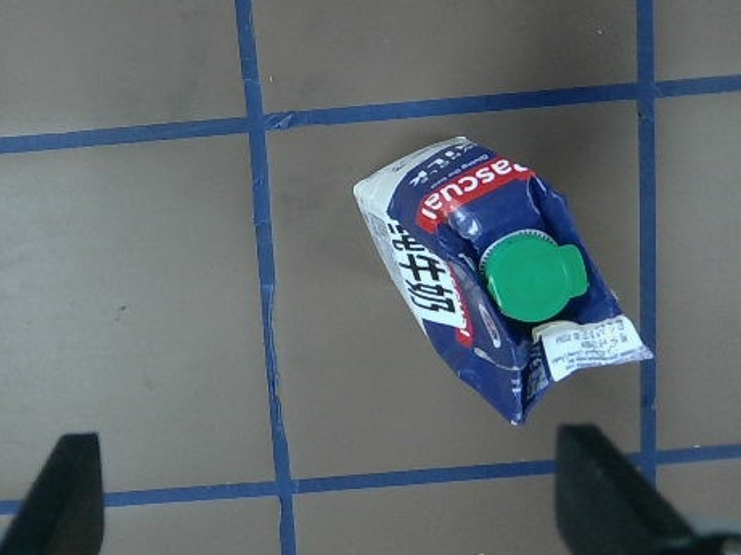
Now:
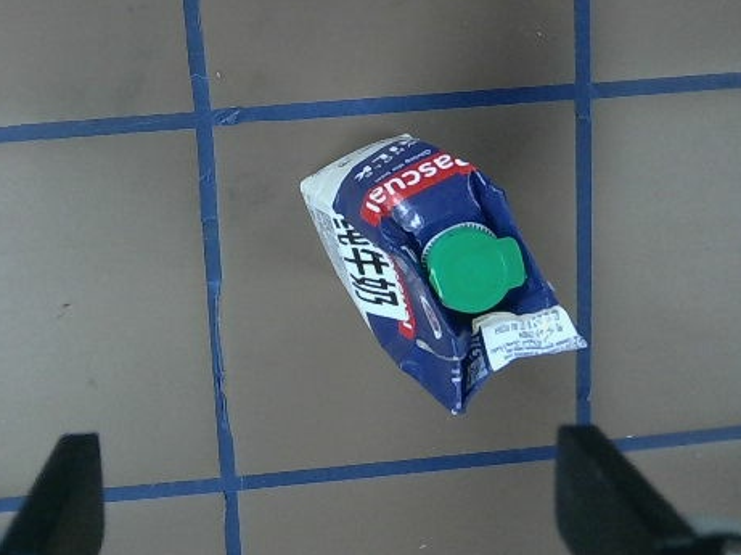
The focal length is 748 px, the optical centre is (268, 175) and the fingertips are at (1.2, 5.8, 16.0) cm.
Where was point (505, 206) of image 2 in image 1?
[566, 212]
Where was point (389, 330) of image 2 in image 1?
[446, 337]
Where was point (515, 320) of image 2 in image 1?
[577, 330]
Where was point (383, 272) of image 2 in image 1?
[439, 279]
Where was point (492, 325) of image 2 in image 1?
[553, 335]
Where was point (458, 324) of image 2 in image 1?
[518, 333]
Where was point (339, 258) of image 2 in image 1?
[394, 263]
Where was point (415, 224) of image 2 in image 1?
[473, 231]
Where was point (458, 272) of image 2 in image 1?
[518, 281]
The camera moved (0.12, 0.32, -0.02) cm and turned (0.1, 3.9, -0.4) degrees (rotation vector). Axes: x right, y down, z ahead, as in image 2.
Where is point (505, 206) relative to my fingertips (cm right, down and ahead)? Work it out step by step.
Same point in image 1: (566, 212)
Lens distortion: small
Corrected for the turn = (566, 212) rotated by (-0.1, -3.9, 0.4) degrees = (508, 214)
Shift in y = 214 - 206 = 8 px, too small to triangulate
Depth by eye ~ 28.6 cm
Right of the camera = (x - centre x) * depth / focal length = (505 - 268) * 28.6 / 748 = 9.1 cm
Down from the camera = (y - centre y) * depth / focal length = (206 - 175) * 28.6 / 748 = 1.2 cm
From the fingertips = (right, down, depth) - fingertips = (9.1, 1.2, 28.6) - (1.2, 5.8, 16.0) = (7.9, -4.6, 12.6) cm
Would the fingertips close on that exact spot? no
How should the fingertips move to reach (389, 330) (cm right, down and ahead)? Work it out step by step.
Same point in image 1: (446, 337)
Lens distortion: small
Corrected for the turn = (446, 337) rotated by (-0.1, -3.9, 0.4) degrees = (392, 337)
Shift in y = 337 - 330 = 7 px, too small to triangulate
Depth by eye ~ 34.7 cm
Right of the camera = (x - centre x) * depth / focal length = (389 - 268) * 34.7 / 748 = 5.6 cm
Down from the camera = (y - centre y) * depth / focal length = (330 - 175) * 34.7 / 748 = 7.2 cm
From the fingertips = (right, down, depth) - fingertips = (5.6, 7.2, 34.7) - (1.2, 5.8, 16.0) = (4.4, 1.4, 18.7) cm
Would the fingertips close on that exact spot? no
